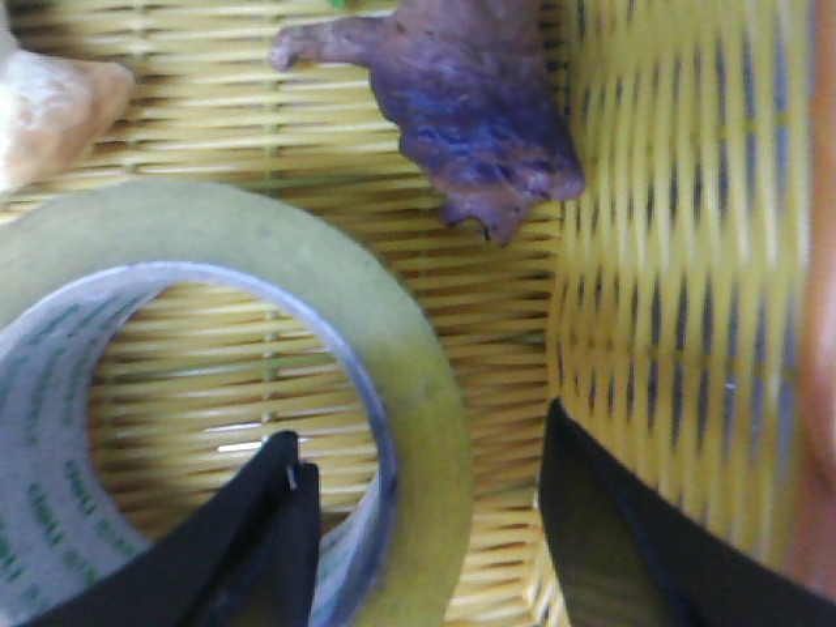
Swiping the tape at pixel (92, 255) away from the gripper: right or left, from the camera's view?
Left.

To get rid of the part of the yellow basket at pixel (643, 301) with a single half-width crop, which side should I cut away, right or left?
Right.

